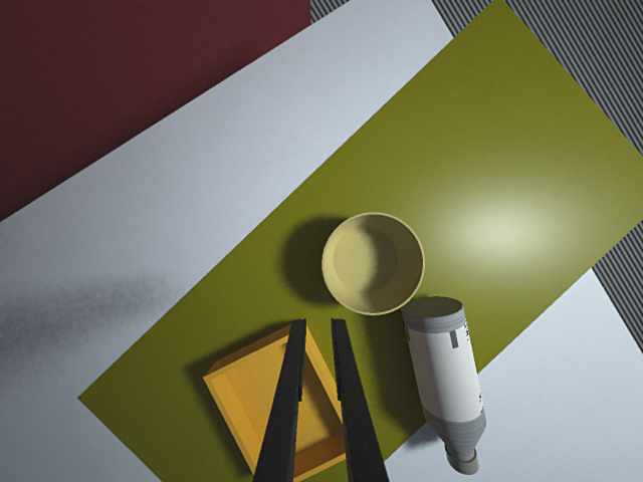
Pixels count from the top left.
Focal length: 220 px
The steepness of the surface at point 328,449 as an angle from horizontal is 90°.
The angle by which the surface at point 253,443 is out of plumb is 1°.
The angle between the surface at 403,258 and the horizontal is 61°.
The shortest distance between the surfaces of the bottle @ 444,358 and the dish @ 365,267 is 1.3 centimeters.
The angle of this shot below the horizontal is 89°.
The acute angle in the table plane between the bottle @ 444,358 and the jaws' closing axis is 78°.
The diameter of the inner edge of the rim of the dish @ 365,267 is 9.8 centimeters.
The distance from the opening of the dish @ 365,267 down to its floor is 3.9 centimeters.
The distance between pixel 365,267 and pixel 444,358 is 11.4 centimeters.
